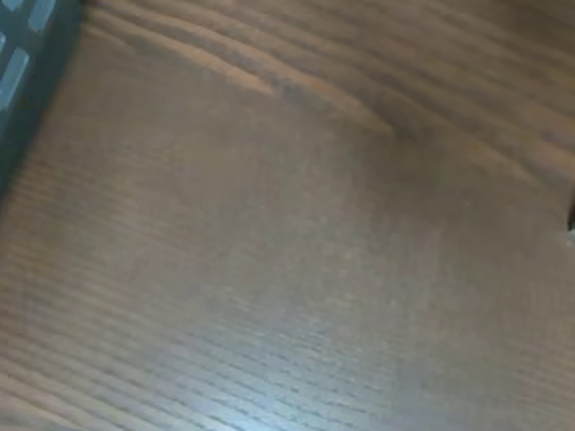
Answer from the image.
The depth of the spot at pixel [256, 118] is 12.8 inches.
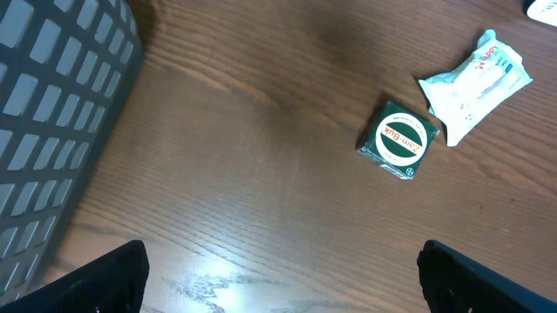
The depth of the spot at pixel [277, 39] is 12.8 inches.
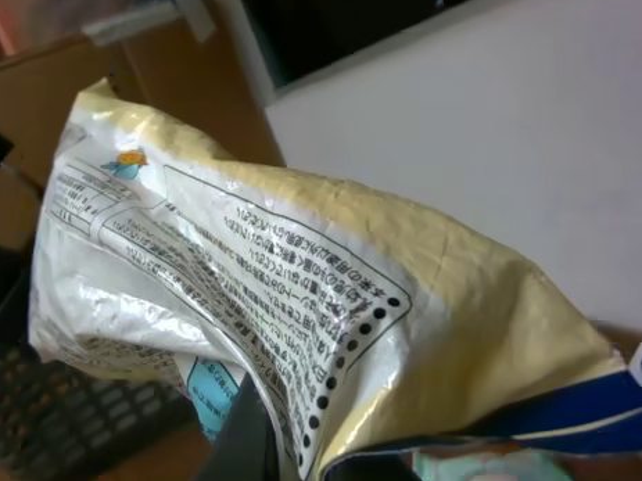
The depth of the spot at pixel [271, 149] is 41.5 inches.
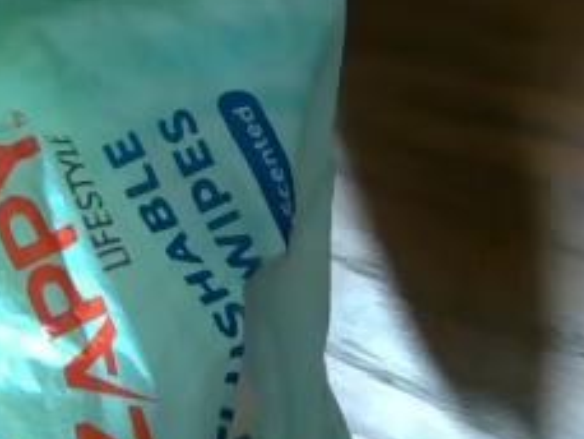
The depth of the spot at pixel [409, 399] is 5.8 inches.
